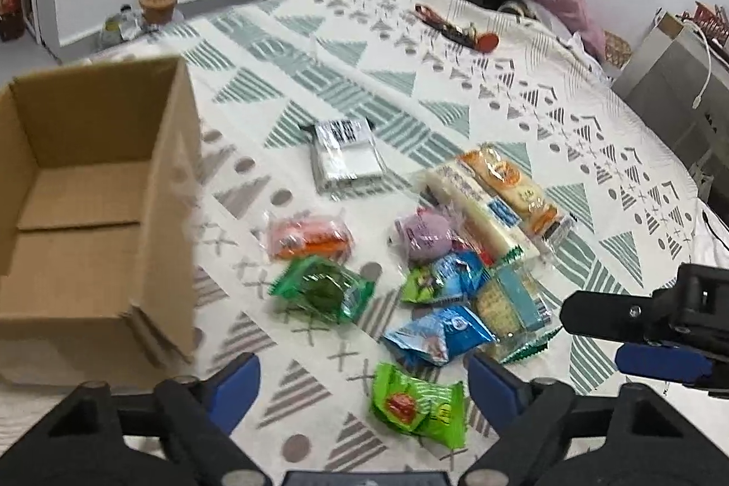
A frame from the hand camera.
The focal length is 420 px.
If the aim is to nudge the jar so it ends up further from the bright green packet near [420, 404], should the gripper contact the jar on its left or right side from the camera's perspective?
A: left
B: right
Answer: B
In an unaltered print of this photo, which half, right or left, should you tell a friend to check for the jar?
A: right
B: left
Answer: B
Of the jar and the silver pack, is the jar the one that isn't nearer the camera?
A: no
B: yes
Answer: B
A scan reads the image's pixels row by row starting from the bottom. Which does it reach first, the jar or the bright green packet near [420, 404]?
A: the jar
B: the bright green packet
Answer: B
